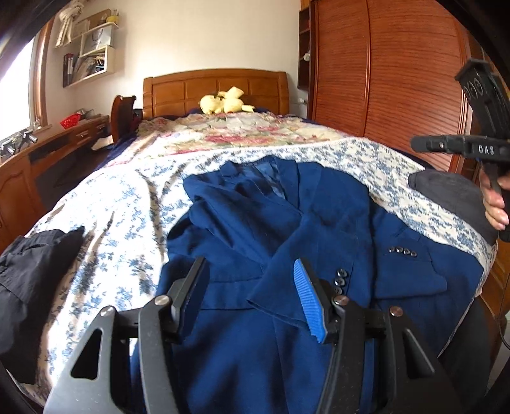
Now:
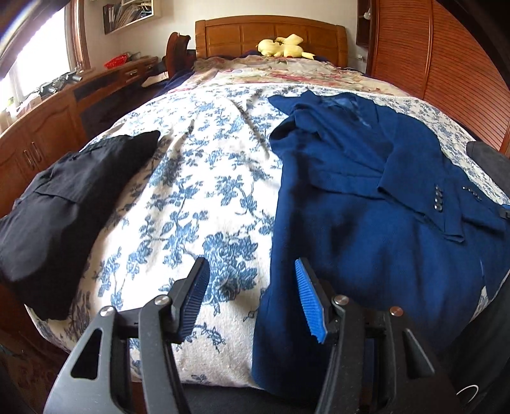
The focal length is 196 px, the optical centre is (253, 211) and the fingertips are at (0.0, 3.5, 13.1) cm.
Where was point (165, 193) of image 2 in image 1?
[81, 302]
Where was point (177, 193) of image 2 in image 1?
[89, 301]
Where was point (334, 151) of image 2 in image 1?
[223, 249]
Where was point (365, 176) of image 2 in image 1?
[244, 280]
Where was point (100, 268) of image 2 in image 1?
[48, 354]
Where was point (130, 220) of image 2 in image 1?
[60, 322]
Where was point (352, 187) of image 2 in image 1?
[223, 299]
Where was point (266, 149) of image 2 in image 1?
[162, 251]
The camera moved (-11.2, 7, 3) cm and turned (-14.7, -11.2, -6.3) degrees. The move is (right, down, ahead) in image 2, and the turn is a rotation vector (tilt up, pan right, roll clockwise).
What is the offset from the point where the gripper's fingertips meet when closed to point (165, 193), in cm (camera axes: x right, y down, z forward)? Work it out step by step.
Match in image 1: (81, 302)
Lens distortion: too large to triangulate
Estimated depth ~ 21.0 cm
Right of the camera ~ -10.1 cm
Down from the camera ~ -2.1 cm
Offset = (right, down, depth) - fingertips = (-10.1, -2.1, 21.0) - (0.0, 3.5, 13.1) = (-10.1, -5.6, 7.9) cm
Between the fingers? no
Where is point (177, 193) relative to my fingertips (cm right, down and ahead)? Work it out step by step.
Match in image 1: (89, 301)
Lens distortion: too large to triangulate
Estimated depth ~ 21.6 cm
Right of the camera ~ -8.9 cm
Down from the camera ~ -2.1 cm
Offset = (right, down, depth) - fingertips = (-8.9, -2.1, 21.6) - (0.0, 3.5, 13.1) = (-8.9, -5.6, 8.5) cm
Between the fingers? no
